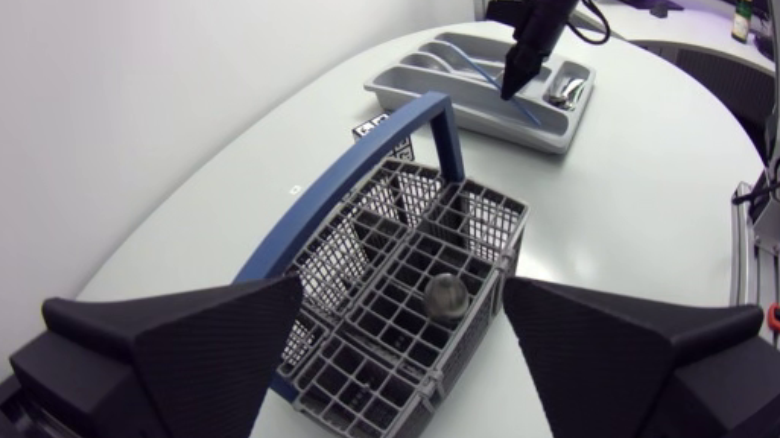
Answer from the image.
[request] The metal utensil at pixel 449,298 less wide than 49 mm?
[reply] Yes.
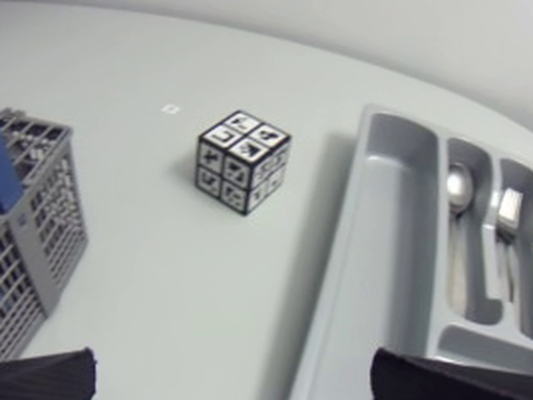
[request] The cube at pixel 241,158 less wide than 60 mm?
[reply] No.
